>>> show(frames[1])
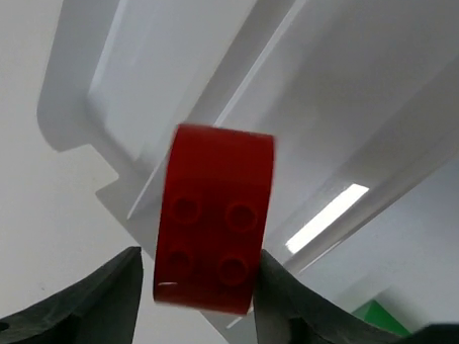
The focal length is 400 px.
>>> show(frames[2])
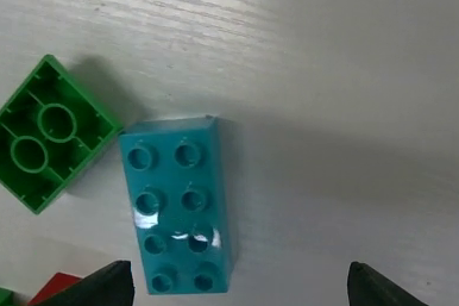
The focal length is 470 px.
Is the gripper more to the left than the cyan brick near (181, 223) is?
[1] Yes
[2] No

2

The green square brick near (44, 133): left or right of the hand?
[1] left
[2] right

1

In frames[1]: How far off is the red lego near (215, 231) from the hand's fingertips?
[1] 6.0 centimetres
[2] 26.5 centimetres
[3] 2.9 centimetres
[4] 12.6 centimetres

3

